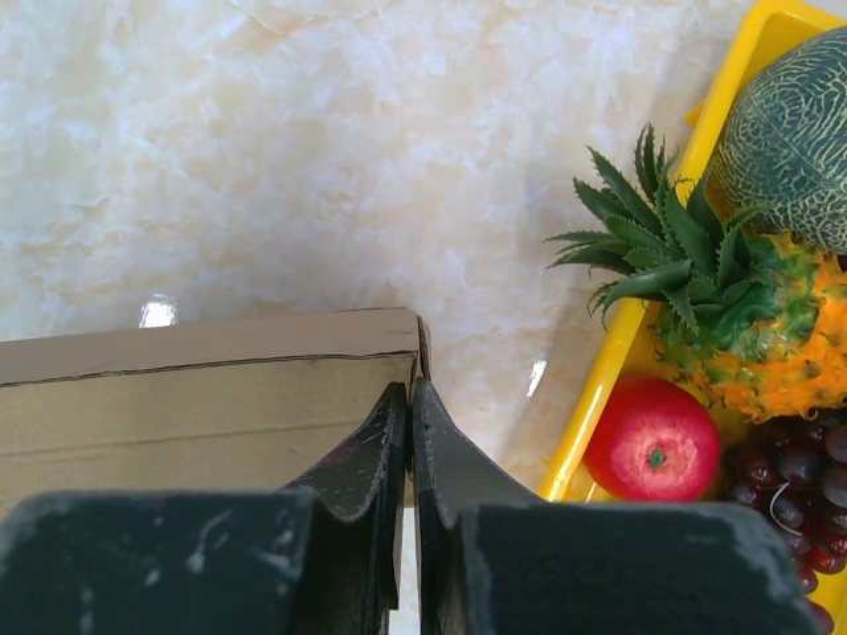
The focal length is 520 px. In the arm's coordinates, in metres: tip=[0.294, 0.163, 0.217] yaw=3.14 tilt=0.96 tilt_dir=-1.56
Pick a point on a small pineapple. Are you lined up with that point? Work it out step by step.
Small pineapple: at (751, 327)
Going straight down, the gripper lands at: (421, 377)
Offset right in the picture ~ 0.161 m
Offset up in the picture ~ 0.026 m
Picture right, in the arm's axes = (cos(yaw), sin(yaw)) = (cos(3.14), sin(3.14)) = (-1.000, 0.002)
Picture up, in the arm's axes = (-sin(yaw), cos(yaw)) = (-0.002, -1.000)
Move = offset right * picture right + offset up * picture up = 0.161 * (-1.000, 0.002) + 0.026 * (-0.002, -1.000) = (-0.161, -0.026) m
Goal = tip + move = (0.294, 0.163) + (-0.161, -0.026) = (0.133, 0.137) m
Distance to move = sqrt((-0.161)**2 + (-0.026)**2) = 0.163 m
Lined up (within 0.02 m)? 0.163 >= 0.02, so no
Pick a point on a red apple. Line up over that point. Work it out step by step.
Red apple: at (654, 449)
Going straight down, the gripper lands at: (421, 377)
Offset right in the picture ~ 0.128 m
Offset up in the picture ~ -0.038 m
Picture right, in the arm's axes = (cos(yaw), sin(yaw)) = (cos(3.14), sin(3.14)) = (-1.000, 0.002)
Picture up, in the arm's axes = (-sin(yaw), cos(yaw)) = (-0.002, -1.000)
Move = offset right * picture right + offset up * picture up = 0.128 * (-1.000, 0.002) + (-0.038) * (-0.002, -1.000) = (-0.128, 0.038) m
Goal = tip + move = (0.294, 0.163) + (-0.128, 0.038) = (0.166, 0.201) m
Distance to move = sqrt((-0.128)**2 + 0.038**2) = 0.134 m
Already lined up (within 0.02 m)? 0.134 >= 0.02, so no
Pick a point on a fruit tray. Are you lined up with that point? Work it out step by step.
Fruit tray: at (774, 25)
Going straight down, the gripper lands at: (421, 377)
Offset right in the picture ~ 0.210 m
Offset up in the picture ~ 0.208 m
Picture right, in the arm's axes = (cos(yaw), sin(yaw)) = (cos(3.14), sin(3.14)) = (-1.000, 0.002)
Picture up, in the arm's axes = (-sin(yaw), cos(yaw)) = (-0.002, -1.000)
Move = offset right * picture right + offset up * picture up = 0.210 * (-1.000, 0.002) + 0.208 * (-0.002, -1.000) = (-0.210, -0.208) m
Goal = tip + move = (0.294, 0.163) + (-0.210, -0.208) = (0.084, -0.045) m
Distance to move = sqrt((-0.210)**2 + (-0.208)**2) = 0.296 m
Lined up (within 0.02 m)? 0.296 >= 0.02, so no
